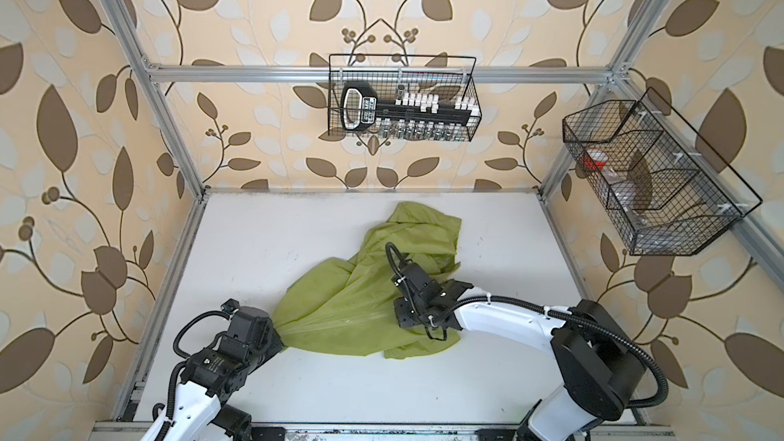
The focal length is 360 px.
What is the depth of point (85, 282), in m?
0.746
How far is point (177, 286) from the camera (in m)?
1.023
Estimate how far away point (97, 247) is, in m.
0.786
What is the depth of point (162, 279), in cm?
107.4
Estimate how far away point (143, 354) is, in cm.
93.3
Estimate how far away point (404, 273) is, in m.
0.707
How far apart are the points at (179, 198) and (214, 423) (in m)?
0.750
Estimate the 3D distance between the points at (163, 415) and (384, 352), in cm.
50.3
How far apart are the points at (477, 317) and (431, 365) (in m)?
0.315
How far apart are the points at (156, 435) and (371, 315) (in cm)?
52.7
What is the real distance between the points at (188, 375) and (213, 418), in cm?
7.4
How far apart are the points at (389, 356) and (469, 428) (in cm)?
22.4
